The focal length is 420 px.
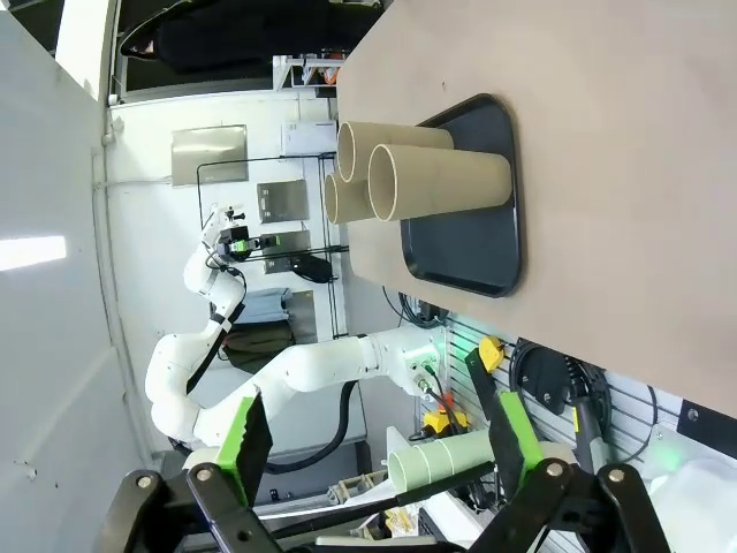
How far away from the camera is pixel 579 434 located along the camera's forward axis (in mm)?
531

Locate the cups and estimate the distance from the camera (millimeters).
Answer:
(445, 186), 436 millimeters

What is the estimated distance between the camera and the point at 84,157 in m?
3.140

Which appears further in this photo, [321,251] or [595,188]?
[321,251]

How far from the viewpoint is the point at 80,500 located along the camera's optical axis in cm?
211.0

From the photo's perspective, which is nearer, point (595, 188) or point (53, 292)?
point (595, 188)

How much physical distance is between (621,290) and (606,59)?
8.67 inches

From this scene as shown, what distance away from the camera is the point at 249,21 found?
6.255 feet

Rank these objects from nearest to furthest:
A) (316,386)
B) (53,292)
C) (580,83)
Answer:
(580,83) < (316,386) < (53,292)

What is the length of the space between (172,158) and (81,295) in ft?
5.618

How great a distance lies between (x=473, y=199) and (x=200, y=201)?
4073mm

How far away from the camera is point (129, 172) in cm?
375.6

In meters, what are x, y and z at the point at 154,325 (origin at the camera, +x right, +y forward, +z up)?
(-2.265, 4.004, -0.403)

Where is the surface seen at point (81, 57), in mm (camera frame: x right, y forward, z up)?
(-2888, 2998, 2307)

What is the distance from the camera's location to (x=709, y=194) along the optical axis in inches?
9.38

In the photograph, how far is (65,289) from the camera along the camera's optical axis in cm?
263.6

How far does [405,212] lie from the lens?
1.441 feet

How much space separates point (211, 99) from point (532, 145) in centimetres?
435.2
